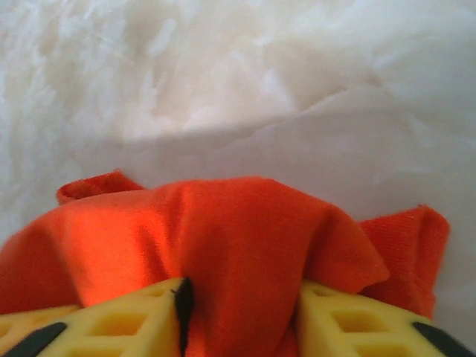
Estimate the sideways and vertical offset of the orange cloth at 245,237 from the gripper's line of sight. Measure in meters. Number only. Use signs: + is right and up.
(0.001, 0.023)
